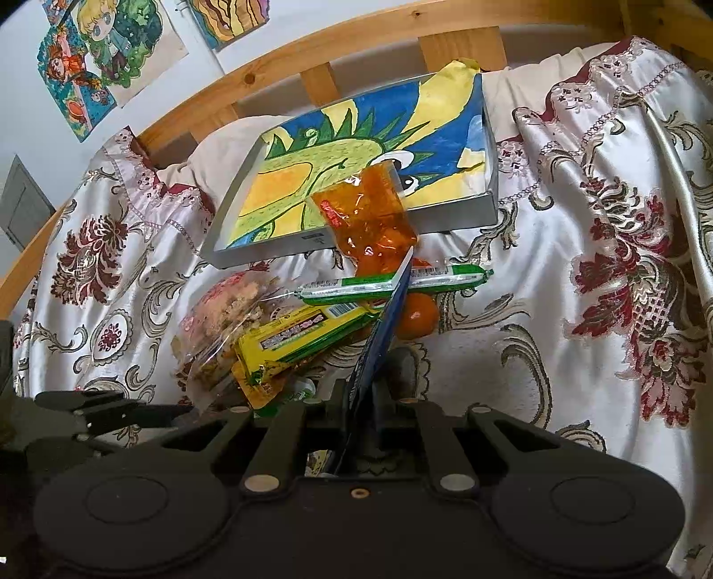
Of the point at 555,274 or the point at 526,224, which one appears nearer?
the point at 555,274

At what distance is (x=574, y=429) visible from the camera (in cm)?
12.3

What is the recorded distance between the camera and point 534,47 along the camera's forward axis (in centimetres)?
32.0

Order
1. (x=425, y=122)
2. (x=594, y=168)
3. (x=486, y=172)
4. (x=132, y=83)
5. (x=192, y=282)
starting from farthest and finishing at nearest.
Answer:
(x=132, y=83), (x=192, y=282), (x=425, y=122), (x=486, y=172), (x=594, y=168)

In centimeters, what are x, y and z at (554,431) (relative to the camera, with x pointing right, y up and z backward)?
(8.8, -5.7, -12.6)

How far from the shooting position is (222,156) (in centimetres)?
49.6

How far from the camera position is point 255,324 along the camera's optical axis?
0.868ft

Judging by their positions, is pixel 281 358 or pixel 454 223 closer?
pixel 281 358

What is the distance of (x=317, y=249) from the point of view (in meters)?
0.33

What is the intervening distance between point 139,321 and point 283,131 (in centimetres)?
36.2

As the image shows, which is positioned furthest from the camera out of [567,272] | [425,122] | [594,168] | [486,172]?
[425,122]

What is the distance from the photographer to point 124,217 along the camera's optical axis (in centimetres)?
47.9

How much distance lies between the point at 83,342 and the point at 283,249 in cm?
34.5

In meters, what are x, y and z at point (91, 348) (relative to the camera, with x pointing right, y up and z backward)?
(-0.364, -0.056, -0.339)

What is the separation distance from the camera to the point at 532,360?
160mm

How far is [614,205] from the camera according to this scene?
18.5 cm

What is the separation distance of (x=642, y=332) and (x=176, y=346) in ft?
1.40

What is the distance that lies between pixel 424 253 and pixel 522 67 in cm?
29.9

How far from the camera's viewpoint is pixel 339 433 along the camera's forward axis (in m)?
0.09

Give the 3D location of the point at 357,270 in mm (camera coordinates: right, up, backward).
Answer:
(-3, 31, -276)

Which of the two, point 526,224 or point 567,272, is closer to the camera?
point 567,272

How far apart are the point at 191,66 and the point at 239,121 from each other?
195 millimetres

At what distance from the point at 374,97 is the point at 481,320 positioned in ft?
1.23
